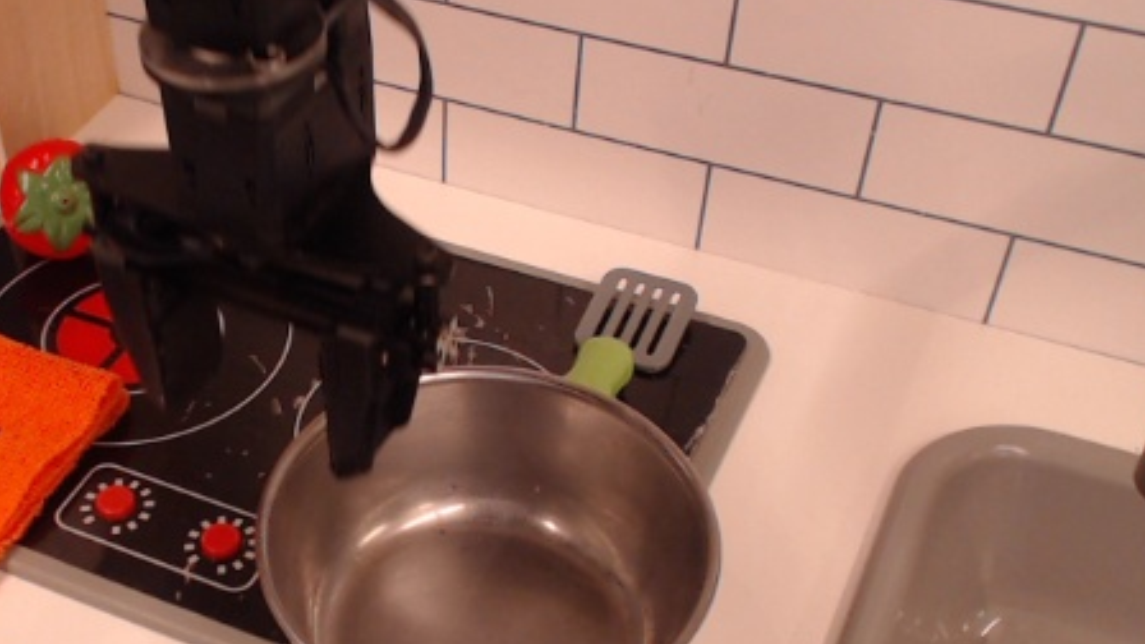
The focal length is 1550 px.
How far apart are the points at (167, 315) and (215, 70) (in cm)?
9.0
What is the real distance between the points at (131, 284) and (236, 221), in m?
0.042
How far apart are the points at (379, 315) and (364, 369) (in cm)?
1.3
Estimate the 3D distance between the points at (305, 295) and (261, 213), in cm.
2.8
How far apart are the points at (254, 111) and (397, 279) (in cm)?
4.8
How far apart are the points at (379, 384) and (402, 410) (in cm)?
3.6
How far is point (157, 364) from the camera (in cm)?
39.6
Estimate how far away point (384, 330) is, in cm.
35.1
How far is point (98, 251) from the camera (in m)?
0.376
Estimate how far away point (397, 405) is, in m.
0.393
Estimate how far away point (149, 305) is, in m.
0.384
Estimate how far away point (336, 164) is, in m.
0.359
